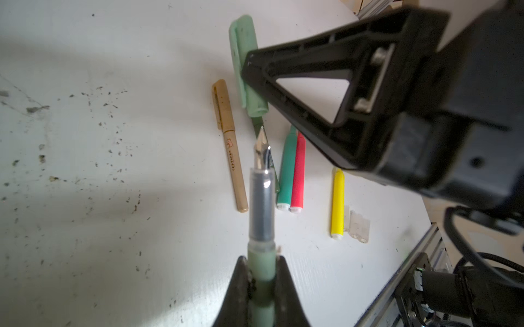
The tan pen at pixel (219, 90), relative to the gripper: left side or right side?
left
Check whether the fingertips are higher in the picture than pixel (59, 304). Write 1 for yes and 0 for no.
1
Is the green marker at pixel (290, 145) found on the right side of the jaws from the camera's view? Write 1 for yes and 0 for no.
1
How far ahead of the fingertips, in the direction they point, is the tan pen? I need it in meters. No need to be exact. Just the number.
0.15
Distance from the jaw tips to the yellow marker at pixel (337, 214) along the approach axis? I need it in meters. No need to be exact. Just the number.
0.14
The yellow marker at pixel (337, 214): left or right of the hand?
right
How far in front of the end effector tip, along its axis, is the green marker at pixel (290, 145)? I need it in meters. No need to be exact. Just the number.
0.16
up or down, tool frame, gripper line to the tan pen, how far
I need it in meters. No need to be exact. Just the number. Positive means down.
-0.06
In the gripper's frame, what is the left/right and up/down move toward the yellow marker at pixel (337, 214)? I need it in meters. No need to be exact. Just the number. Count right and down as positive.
[0.11, 0.09]
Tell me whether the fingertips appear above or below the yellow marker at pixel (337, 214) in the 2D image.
below
